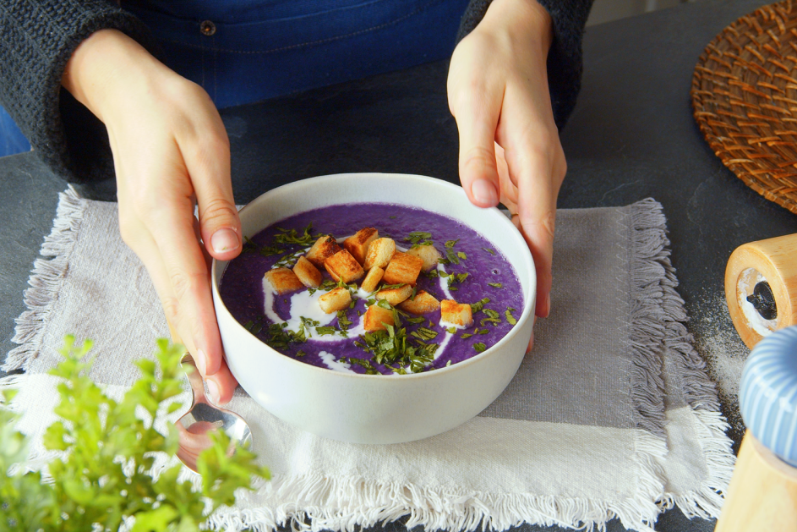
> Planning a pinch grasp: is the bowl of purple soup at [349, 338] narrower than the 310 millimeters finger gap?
Yes.
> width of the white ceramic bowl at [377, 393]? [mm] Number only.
149
